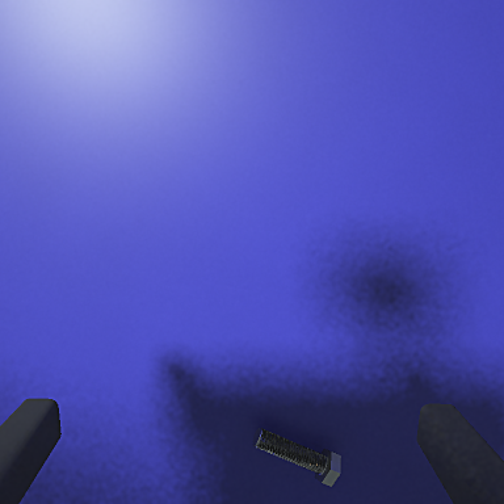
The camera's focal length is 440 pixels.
fingertip aim correction toward the bolt	0.025 meters to the right, then 0.060 meters down
the surface at (457, 349) left/right of gripper	right
vertical aim offset for the surface at (406, 260), gripper frame	0.020 meters up
depth of the bolt	0.179 meters
finger alignment to the surface at (284, 190)	0.016 meters to the right, then 0.047 meters up
the surface at (406, 260) forward separation from the gripper tips along the tool axis	0.072 meters
lateral correction for the surface at (406, 260)	right
